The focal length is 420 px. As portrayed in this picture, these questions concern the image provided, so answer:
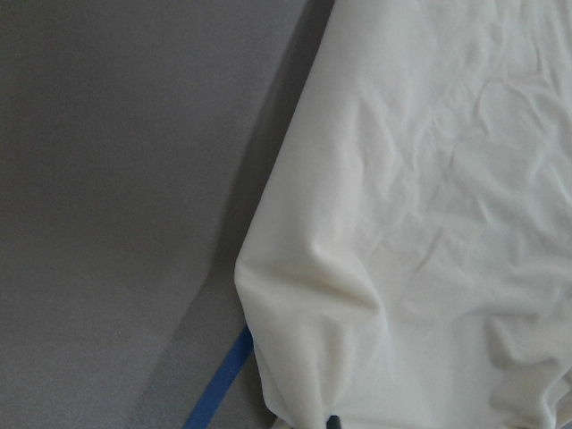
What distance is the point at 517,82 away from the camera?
0.734 ft

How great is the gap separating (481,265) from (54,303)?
0.209 metres

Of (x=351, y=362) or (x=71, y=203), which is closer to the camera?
(x=71, y=203)

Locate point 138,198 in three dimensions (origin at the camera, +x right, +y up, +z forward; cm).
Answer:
(-5.2, 0.6, 14.5)

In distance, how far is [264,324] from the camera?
145 mm

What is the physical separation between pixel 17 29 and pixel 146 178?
56mm

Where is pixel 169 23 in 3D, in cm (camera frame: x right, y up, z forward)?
(-3.9, 6.4, 13.8)

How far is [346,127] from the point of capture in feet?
0.516

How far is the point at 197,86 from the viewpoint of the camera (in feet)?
0.478

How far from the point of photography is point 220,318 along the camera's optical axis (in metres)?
0.168

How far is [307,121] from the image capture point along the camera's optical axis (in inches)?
6.04

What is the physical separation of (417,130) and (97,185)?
0.450 ft

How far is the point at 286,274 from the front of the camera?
148 millimetres

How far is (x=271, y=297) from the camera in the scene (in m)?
0.146

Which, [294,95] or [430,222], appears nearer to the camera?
[294,95]

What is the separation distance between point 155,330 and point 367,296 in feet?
0.271

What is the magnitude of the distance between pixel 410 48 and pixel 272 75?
0.063 metres

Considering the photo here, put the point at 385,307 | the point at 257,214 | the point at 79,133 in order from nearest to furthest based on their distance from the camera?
the point at 79,133
the point at 257,214
the point at 385,307

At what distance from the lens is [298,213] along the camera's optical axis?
0.148 metres

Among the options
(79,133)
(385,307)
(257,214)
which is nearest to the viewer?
(79,133)

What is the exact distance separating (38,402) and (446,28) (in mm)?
223

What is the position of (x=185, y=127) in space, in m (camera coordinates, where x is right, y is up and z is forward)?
(-0.036, 0.032, 0.147)
